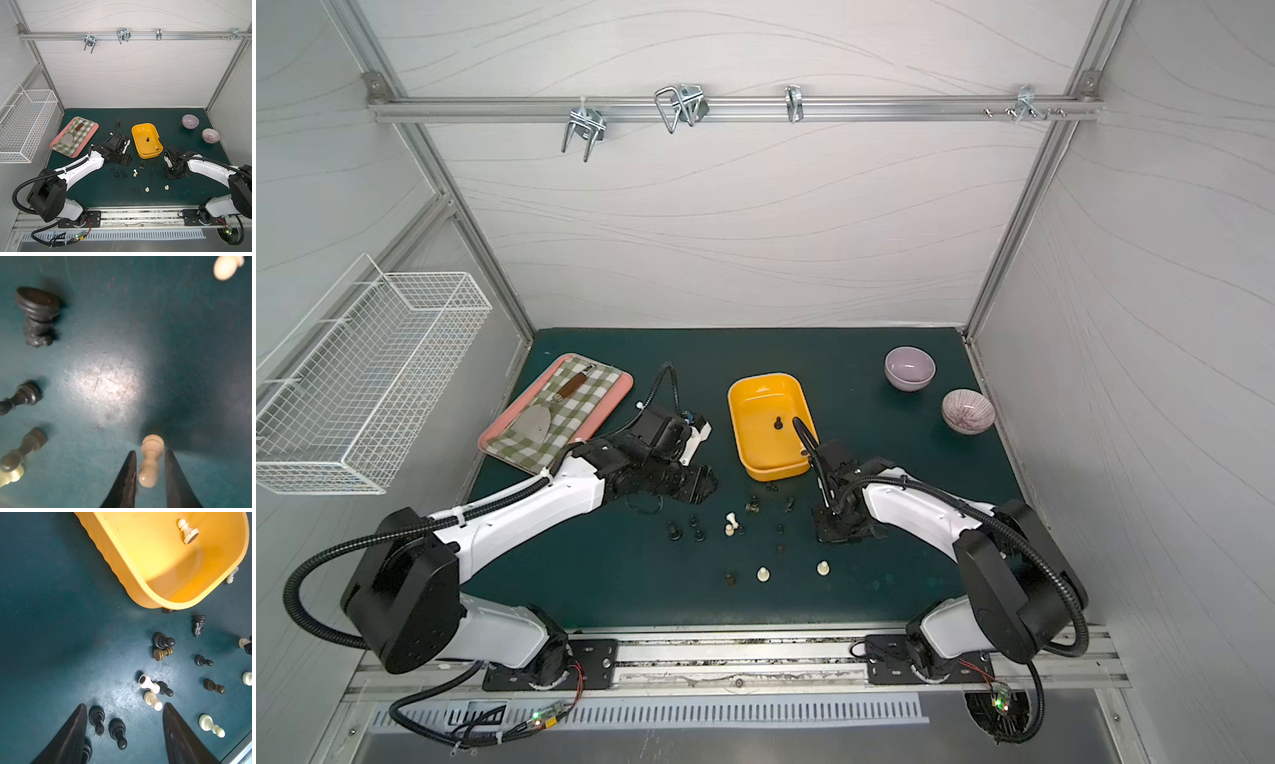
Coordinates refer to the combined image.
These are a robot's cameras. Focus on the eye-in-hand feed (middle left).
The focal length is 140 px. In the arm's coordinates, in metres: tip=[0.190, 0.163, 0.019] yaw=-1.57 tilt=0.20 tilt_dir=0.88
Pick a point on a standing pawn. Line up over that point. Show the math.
Standing pawn: pixel (151, 458)
Spot straight below the gripper: (146, 460)
Gap right in the image: about 0.004 m
Gap up in the image: about 0.008 m
Image right, in the arm's axes = (cos(yaw), sin(yaw)) = (cos(-1.57), sin(-1.57)) = (0.001, -1.000)
Image up, in the arm's axes = (-sin(yaw), cos(yaw)) = (1.000, 0.001)
Move = gap right * image right + gap up * image up = 0.004 * (0.001, -1.000) + 0.008 * (1.000, 0.001) = (0.008, -0.004) m
New position = tip + move = (0.190, 0.163) + (0.008, -0.004) = (0.198, 0.159) m
Distance to move = sqrt(0.008^2 + (-0.004)^2) = 0.009 m
Lined up before the move (within 0.02 m)? 0.009 < 0.02, so yes
